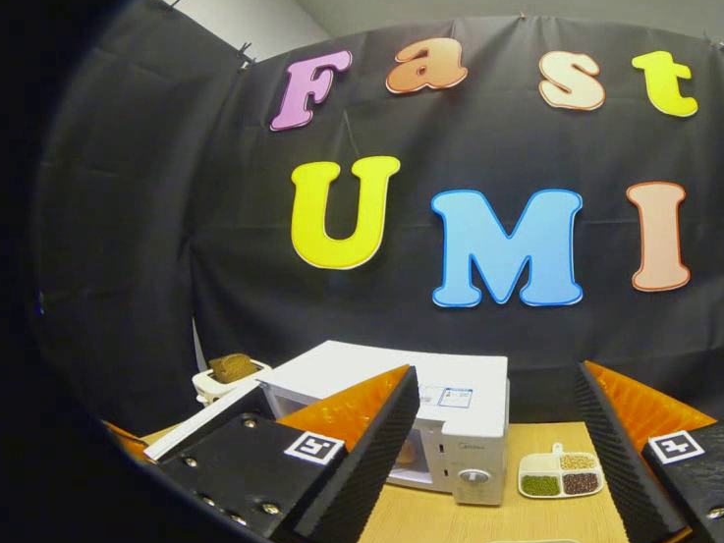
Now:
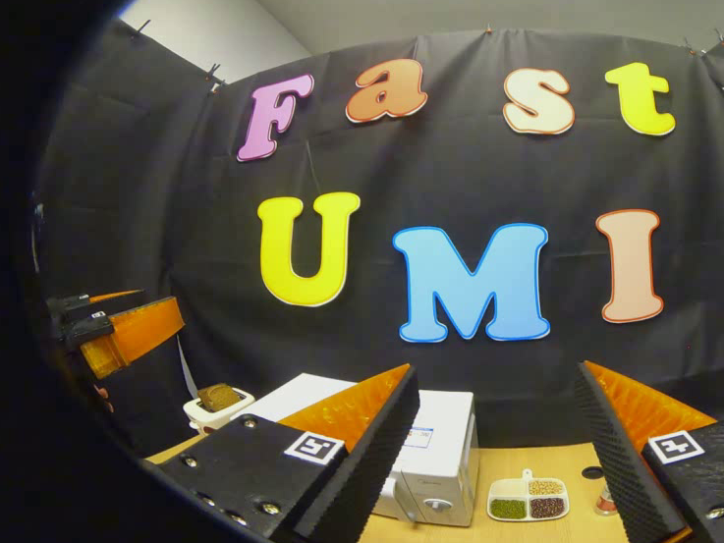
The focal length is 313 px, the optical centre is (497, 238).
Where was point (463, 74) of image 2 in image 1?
[500, 53]
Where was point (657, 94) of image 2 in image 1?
[681, 80]
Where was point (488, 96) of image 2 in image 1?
[524, 74]
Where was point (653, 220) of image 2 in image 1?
[680, 193]
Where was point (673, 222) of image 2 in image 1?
[698, 196]
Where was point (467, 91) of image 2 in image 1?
[504, 69]
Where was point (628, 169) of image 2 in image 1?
[655, 145]
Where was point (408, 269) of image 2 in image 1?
[445, 231]
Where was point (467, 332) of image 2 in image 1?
[501, 296]
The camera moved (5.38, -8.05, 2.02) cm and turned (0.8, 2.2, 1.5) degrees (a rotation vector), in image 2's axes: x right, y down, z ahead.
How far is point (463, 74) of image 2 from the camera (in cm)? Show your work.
Match in image 1: (500, 53)
Lens distortion: too large to triangulate
Depth by eye: about 71.0 cm
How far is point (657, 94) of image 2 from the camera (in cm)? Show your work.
Match in image 1: (681, 80)
Lens distortion: too large to triangulate
Depth by eye: about 69.7 cm
